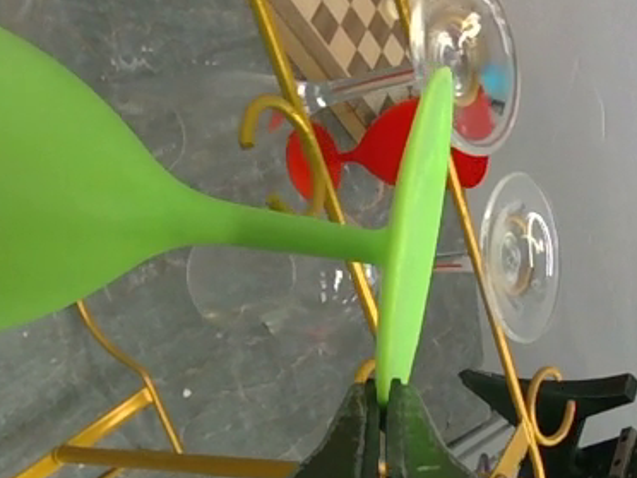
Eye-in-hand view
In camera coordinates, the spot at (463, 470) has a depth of 9 cm.
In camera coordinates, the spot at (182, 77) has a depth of 61 cm.
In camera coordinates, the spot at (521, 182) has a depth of 30 cm.
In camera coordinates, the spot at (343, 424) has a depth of 11 cm.
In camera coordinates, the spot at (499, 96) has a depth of 29 cm.
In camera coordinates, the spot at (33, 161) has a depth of 15 cm.
